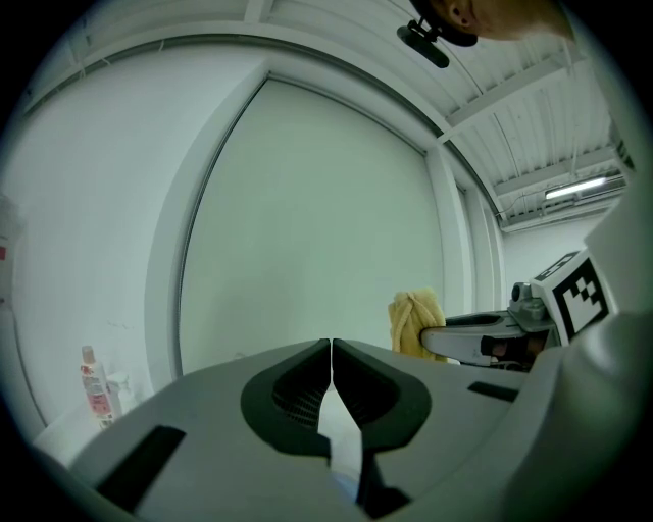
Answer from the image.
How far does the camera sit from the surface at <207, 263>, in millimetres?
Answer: 429 millimetres
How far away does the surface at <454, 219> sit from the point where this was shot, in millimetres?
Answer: 1003 millimetres
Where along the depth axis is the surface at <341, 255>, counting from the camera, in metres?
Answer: 0.645 metres
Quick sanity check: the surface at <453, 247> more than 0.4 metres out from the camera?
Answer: yes
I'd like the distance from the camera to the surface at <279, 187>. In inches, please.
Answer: 22.4 inches
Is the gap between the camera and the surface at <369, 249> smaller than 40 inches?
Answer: yes
